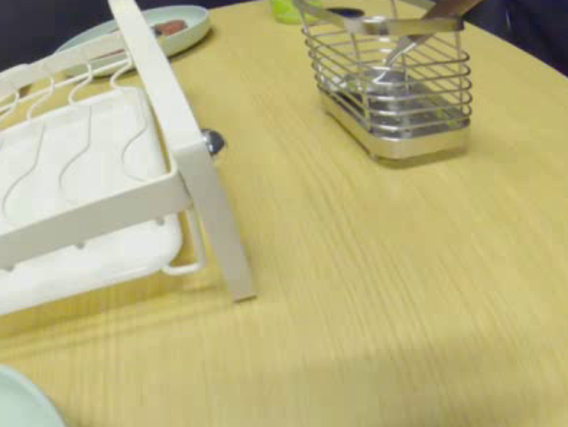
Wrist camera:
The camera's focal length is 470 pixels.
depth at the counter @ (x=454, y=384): 16.8 cm
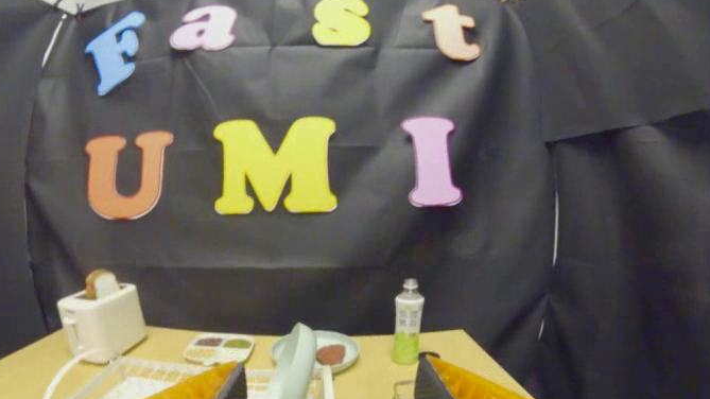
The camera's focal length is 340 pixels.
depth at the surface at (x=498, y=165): 103.5 cm
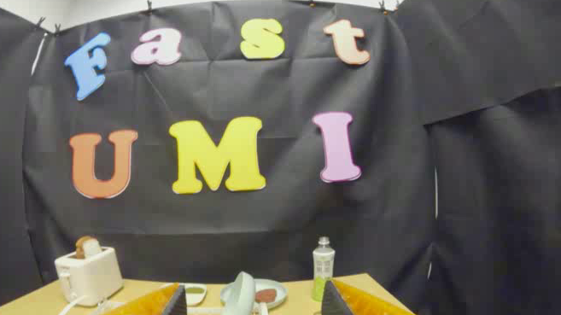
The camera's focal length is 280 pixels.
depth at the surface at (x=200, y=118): 103.7 cm
